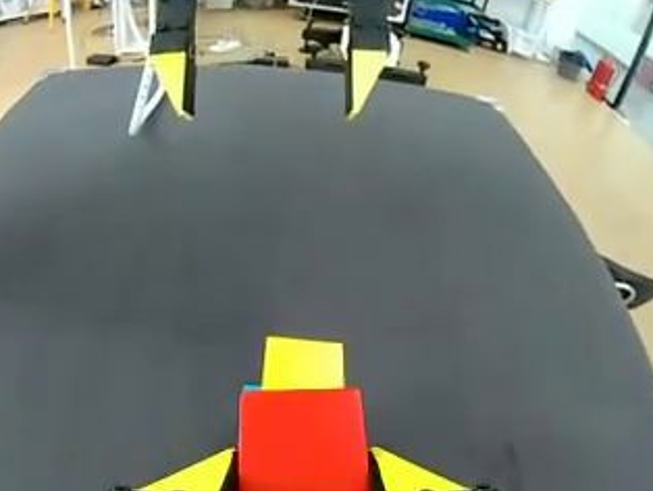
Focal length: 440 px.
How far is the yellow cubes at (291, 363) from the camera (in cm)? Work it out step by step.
Actual size: about 3.1 cm
Opposite edges: (263, 363), (344, 363)
Size in the image = 344 - 263 = 81 px
Distance from the camera = focal length * actual size / size in the image = 440 * 3.1 / 81 = 16.8 cm
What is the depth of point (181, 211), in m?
0.339
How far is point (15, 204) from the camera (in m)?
0.320
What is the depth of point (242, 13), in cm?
323.2
